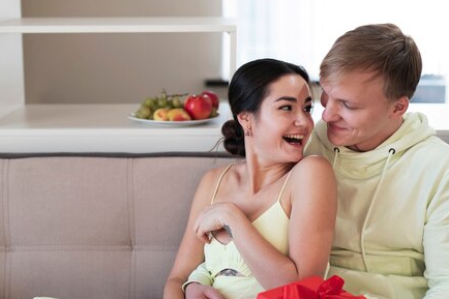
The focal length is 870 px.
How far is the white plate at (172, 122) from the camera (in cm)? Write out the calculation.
Endpoints: (129, 119), (217, 119)
Real size ≈ 25.3 cm
Size in the image = 217 − 129 = 88 px
Depth = focal length × real size ÷ size in the image = 870 × 25.3 ÷ 88 = 250.1 cm
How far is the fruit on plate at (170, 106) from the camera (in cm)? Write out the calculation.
Endpoints: (134, 113), (218, 113)
Real size ≈ 24.7 cm
Size in the image = 218 − 134 = 84 px
Depth = focal length × real size ÷ size in the image = 870 × 24.7 ÷ 84 = 255.8 cm
